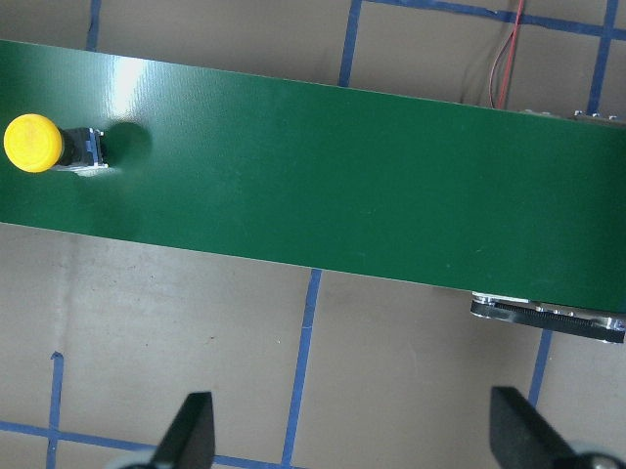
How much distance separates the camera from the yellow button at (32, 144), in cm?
Approx. 30.9cm.
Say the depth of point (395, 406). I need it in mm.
Approx. 465mm.
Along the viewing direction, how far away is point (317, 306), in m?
Approx. 0.455m.
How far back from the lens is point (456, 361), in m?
Approx. 0.459m.
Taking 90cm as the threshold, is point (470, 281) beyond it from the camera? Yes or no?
No.
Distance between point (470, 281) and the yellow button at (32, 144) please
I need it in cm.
Approx. 34.2cm.
